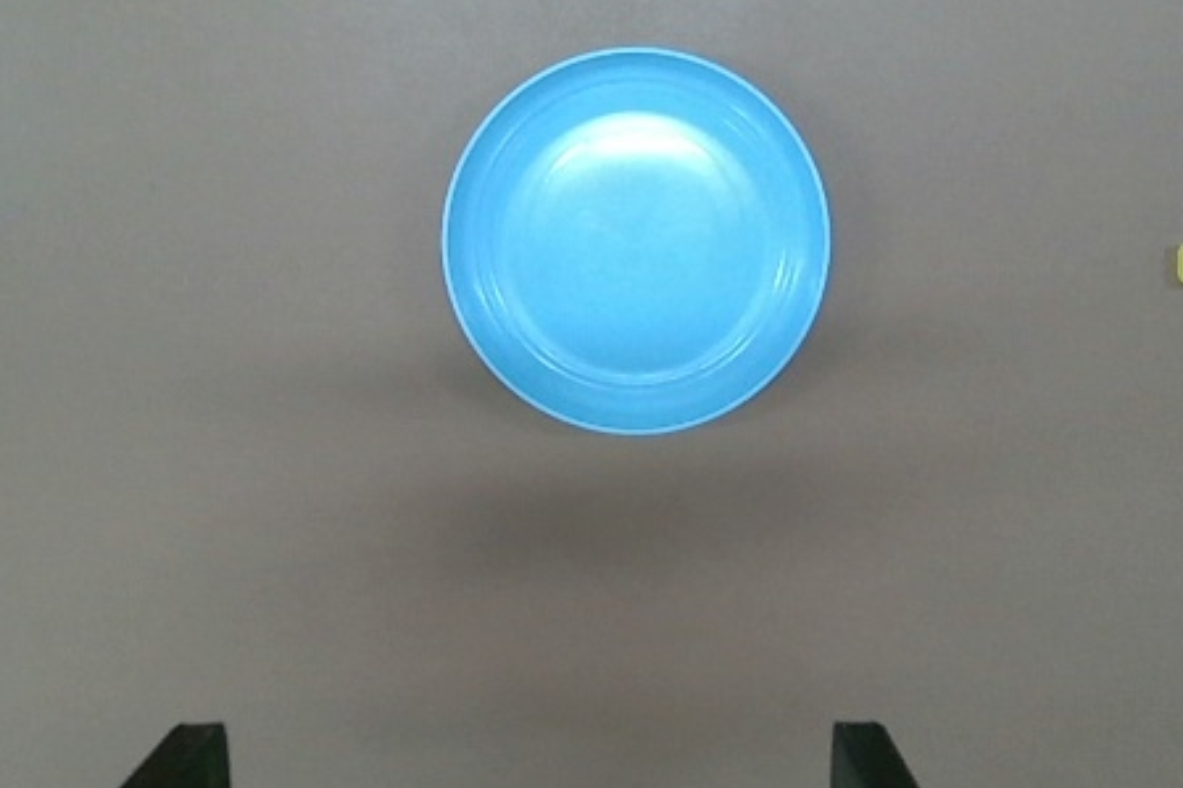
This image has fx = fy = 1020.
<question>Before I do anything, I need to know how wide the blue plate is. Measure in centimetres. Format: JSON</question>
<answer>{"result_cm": 19.9}</answer>
